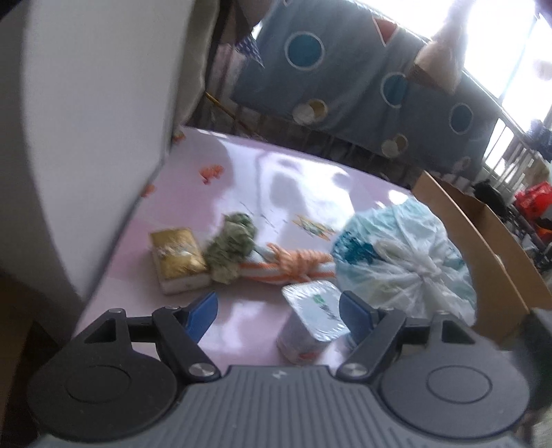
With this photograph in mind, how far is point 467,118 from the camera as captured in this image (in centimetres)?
121.7

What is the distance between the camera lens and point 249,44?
0.651 meters

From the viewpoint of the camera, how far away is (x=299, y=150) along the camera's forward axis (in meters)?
1.571

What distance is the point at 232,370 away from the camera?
2.40 inches

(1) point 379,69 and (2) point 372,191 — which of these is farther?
(1) point 379,69

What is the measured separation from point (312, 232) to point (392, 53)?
1.315 meters

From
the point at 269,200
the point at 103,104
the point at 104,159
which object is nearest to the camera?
the point at 103,104

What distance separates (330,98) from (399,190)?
0.899 metres

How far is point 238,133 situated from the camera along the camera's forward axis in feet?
4.823

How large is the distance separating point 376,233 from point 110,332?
13.09 inches

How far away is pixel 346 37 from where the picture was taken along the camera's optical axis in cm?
101.7

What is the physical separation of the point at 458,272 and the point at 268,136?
1.427 meters

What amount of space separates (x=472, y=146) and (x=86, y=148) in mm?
1987

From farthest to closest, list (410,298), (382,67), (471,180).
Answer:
(471,180) → (382,67) → (410,298)

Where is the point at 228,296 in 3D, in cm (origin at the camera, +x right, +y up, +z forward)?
(-5.6, -6.6, 26.8)

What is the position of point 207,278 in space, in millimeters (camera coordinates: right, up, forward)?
(-78, -46, 264)

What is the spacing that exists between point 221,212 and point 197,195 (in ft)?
0.171

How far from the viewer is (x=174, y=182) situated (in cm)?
38.5

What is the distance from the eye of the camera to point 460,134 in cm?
130.1

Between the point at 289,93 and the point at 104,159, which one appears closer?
the point at 104,159

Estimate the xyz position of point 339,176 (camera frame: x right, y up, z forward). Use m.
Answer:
(0.135, 0.133, 0.567)

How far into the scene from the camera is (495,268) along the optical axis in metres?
0.277
